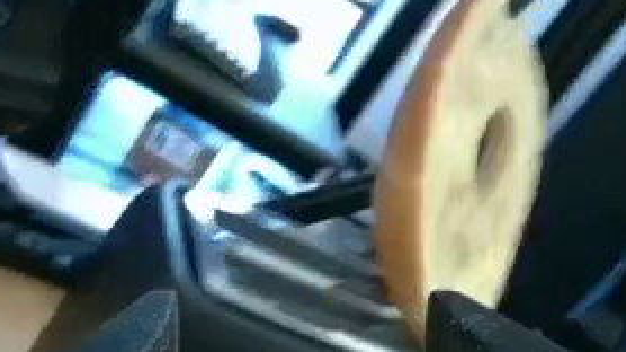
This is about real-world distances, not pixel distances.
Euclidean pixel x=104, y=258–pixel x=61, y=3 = 7 in
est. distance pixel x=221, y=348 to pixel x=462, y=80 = 7 in
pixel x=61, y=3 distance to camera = 18 in
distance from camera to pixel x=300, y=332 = 14 in
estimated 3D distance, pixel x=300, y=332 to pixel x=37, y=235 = 12 in
